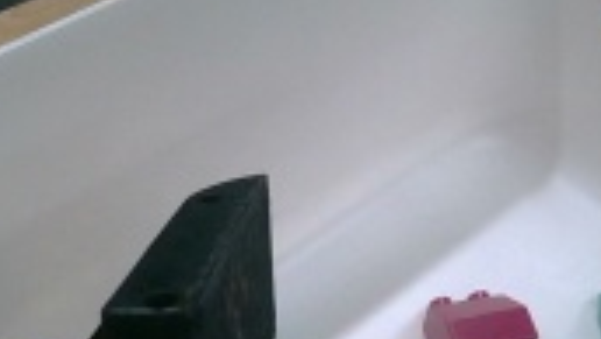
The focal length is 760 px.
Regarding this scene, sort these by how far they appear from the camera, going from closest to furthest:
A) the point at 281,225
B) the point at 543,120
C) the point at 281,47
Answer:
the point at 281,47 < the point at 281,225 < the point at 543,120

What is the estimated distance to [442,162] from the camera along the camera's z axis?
1.152 feet

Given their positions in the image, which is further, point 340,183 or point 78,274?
point 340,183

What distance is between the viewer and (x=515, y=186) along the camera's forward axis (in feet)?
1.133

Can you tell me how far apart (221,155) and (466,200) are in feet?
0.420

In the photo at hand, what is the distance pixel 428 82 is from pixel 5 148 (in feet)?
0.589

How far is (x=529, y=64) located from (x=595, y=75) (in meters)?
0.031

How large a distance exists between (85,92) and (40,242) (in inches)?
1.88

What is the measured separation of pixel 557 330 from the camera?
0.299 metres

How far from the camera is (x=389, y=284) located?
311 mm

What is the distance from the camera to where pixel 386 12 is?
10.93 inches

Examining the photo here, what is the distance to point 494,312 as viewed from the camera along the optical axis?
0.269 meters

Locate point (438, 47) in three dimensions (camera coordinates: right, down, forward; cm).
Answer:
(5.8, -5.1, 31.1)

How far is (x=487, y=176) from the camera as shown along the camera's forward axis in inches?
13.72

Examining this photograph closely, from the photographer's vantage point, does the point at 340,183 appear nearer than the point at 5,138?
No

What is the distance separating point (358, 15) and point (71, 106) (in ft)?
0.352

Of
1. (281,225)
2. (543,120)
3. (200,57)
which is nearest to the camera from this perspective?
(200,57)

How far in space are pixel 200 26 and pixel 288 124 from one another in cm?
6.3

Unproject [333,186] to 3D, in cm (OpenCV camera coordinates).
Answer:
(1.5, 0.7, 32.2)

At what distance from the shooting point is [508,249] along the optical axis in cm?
32.4

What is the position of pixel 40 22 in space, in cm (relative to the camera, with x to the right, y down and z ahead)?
(-13.8, -7.9, 43.0)

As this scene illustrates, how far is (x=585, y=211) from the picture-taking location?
1.106 feet

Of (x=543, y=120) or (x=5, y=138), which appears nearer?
(x=5, y=138)
